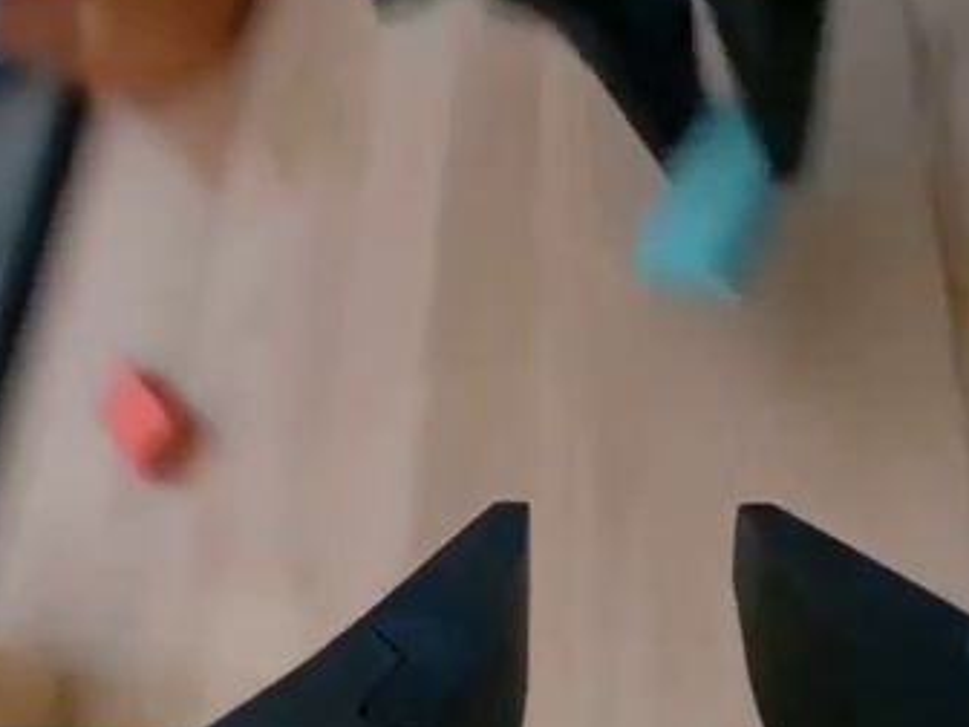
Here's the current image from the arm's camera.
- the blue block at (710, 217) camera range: 25.1 cm
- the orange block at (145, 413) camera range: 41.9 cm
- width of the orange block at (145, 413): 3.3 cm
